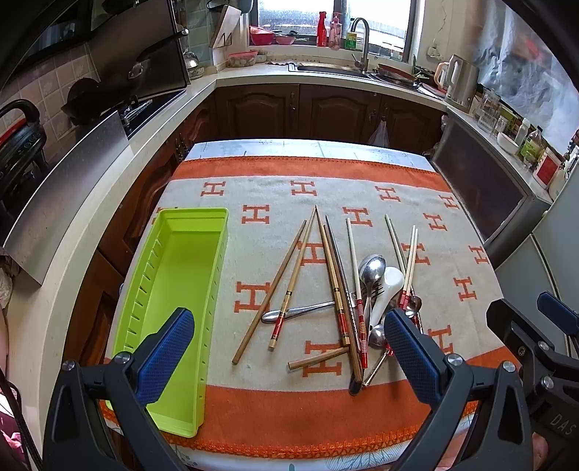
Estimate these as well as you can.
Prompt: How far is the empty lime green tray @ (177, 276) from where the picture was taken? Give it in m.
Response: 0.294 meters.

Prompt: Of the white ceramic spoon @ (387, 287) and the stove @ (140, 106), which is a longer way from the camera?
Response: The stove.

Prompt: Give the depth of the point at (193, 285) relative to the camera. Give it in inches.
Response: 11.3 inches.

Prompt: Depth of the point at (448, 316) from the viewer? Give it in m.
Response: 0.263 meters.

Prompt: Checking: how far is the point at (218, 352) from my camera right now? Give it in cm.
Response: 23.4 centimeters.

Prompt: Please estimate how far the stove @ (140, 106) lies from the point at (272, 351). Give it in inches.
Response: 30.7 inches.

